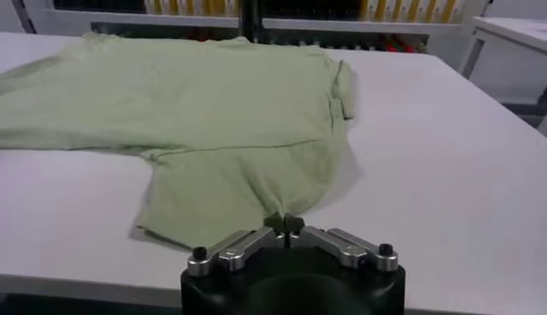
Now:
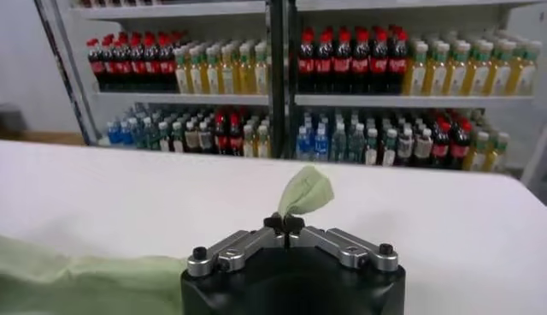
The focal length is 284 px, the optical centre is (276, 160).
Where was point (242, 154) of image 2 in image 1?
hidden
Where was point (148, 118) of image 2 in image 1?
hidden
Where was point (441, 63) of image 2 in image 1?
out of view
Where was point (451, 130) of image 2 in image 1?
hidden
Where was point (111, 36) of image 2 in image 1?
out of view
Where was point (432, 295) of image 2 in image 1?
[371, 98]
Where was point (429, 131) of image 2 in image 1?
hidden
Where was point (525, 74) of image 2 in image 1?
[457, 3]
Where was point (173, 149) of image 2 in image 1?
hidden
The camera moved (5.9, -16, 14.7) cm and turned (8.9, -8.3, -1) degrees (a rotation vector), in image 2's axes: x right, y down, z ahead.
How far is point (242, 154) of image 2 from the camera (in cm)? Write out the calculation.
In image 1: hidden, so can't triangulate
Depth ≈ 137.9 cm
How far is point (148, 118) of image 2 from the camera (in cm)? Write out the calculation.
In image 1: hidden, so can't triangulate
Depth ≈ 140.5 cm
